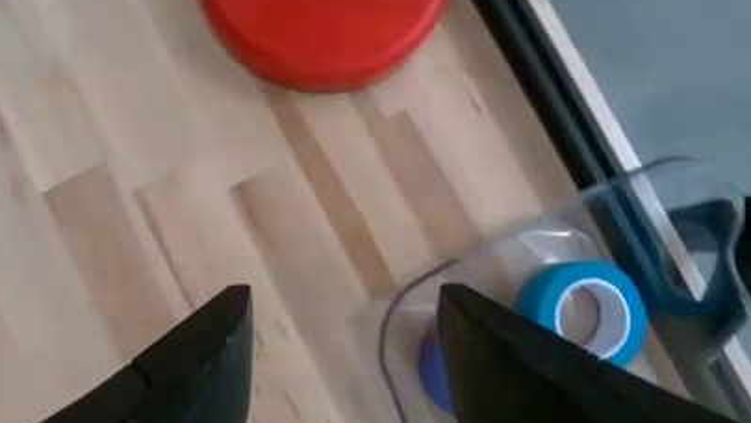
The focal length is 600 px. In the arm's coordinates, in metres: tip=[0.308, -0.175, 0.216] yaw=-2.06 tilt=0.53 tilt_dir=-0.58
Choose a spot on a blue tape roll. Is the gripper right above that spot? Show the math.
Blue tape roll: pixel (596, 277)
Where the gripper would land: (293, 306)
Offset right in the picture ≈ 0.160 m
Offset up in the picture ≈ 0.016 m
Picture right, in the arm's axes = (cos(yaw), sin(yaw)) = (cos(-2.06), sin(-2.06)) = (-0.470, -0.883)
Picture up, in the arm's axes = (-sin(yaw), cos(yaw)) = (0.883, -0.470)
Move = offset right × picture right + offset up × picture up = 0.160 × (-0.470, -0.883) + 0.016 × (0.883, -0.470) = (-0.061, -0.149) m
New position = tip + move = (0.308, -0.175) + (-0.061, -0.149) = (0.247, -0.324) m
Length of the move = √((-0.061)² + (-0.149)²) = 0.161 m
Lined up (within 0.02 m)? 0.161 ≥ 0.02, so no
